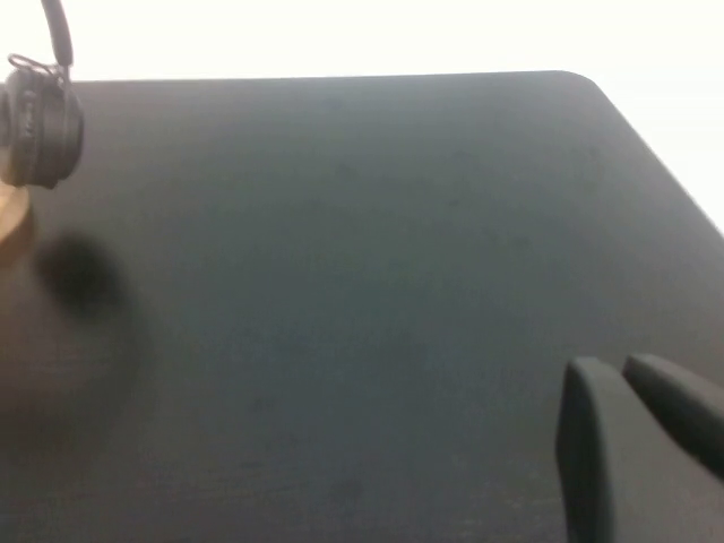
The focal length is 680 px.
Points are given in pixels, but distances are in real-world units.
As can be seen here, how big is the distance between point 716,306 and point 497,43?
1.159 feet

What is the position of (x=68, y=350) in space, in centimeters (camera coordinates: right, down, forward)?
(-15.1, 3.8, 36.6)

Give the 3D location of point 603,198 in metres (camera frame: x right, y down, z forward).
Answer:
(0.182, -0.059, 0.500)

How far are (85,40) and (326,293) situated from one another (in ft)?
1.274

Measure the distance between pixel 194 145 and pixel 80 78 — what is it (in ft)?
0.542

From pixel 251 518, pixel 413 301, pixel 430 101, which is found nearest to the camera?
pixel 251 518

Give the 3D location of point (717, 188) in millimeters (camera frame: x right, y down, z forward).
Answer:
(291, -73, 549)

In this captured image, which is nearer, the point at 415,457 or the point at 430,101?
the point at 415,457

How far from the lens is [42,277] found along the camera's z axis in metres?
0.407

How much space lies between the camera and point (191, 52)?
25.12 inches

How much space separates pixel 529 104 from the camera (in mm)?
605

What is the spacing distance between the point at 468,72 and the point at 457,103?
67 millimetres

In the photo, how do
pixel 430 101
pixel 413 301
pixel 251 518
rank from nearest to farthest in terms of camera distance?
pixel 251 518, pixel 413 301, pixel 430 101

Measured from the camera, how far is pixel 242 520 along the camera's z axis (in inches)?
11.78

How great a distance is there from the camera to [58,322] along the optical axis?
0.380 m

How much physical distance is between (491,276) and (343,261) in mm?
94

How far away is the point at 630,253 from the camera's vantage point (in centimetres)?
45.3

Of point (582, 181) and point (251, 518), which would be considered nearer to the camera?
point (251, 518)

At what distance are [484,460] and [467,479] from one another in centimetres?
1.4

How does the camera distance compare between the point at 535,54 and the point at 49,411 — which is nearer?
the point at 49,411

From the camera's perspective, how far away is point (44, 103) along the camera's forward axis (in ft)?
1.326

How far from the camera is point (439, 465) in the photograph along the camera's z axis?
1.065ft

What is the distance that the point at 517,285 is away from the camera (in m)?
0.424
